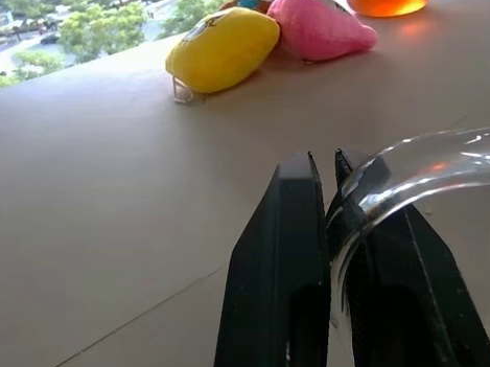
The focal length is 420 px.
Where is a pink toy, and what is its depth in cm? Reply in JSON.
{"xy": [318, 26], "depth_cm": 36.0}
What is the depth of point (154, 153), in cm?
27.2
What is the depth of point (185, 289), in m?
0.16
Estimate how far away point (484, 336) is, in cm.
5.7
